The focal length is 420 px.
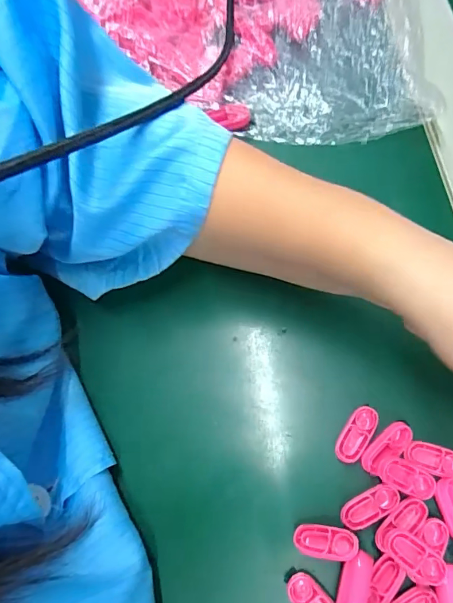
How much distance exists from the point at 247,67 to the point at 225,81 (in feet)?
0.065

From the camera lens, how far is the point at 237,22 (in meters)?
0.347

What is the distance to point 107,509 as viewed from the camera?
0.220m

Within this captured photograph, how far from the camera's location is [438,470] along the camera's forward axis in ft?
0.662

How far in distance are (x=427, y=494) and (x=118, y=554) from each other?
165 millimetres

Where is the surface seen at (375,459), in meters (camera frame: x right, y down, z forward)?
(0.084, 0.089, 0.210)

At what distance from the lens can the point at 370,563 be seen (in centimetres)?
19.1

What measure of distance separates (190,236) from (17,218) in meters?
0.076

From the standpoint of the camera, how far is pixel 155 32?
33.6cm

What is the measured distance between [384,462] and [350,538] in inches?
1.75

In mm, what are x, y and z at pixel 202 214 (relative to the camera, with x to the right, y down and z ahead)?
(-8, -38, 216)

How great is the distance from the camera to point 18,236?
227mm

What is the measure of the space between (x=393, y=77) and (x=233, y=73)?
0.365 ft

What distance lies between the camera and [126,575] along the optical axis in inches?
7.74

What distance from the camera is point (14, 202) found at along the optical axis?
0.687 ft

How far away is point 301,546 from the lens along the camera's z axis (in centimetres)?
20.0

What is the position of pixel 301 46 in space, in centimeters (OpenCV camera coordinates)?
(5.7, -16.9, 31.6)
